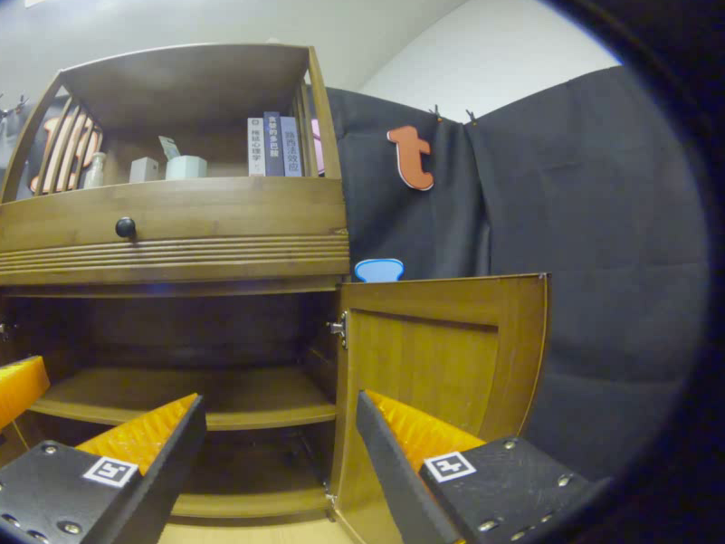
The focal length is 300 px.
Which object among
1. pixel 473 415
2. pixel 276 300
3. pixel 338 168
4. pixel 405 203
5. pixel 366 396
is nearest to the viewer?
pixel 366 396

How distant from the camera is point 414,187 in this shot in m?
1.105

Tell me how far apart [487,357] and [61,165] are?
77.8 centimetres

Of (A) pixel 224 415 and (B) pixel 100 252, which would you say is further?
(A) pixel 224 415

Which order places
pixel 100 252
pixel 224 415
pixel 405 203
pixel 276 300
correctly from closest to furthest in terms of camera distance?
pixel 100 252 < pixel 224 415 < pixel 276 300 < pixel 405 203

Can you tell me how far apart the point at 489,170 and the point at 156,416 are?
1450mm

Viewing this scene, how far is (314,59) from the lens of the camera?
0.513 m

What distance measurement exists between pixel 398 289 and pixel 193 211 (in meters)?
0.253

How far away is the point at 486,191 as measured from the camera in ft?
4.018

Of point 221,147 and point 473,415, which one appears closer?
point 473,415

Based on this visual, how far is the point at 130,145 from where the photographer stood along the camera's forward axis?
0.526 m

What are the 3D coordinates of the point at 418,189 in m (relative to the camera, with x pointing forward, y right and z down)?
(1.113, 0.240, -0.366)

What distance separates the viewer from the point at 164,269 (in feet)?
0.880

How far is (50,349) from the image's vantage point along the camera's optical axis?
26.0cm

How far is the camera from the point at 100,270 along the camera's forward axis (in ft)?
0.753

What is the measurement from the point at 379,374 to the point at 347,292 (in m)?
0.122

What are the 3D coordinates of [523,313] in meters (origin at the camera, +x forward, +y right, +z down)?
(0.156, 0.100, 0.027)

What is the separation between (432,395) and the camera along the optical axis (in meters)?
0.226

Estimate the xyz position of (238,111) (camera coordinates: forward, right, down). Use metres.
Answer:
(0.634, -0.304, -0.512)

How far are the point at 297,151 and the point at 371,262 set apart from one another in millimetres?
446

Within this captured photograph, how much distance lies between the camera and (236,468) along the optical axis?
48.0cm

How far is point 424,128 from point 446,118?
351 millimetres

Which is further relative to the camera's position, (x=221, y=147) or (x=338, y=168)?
(x=221, y=147)
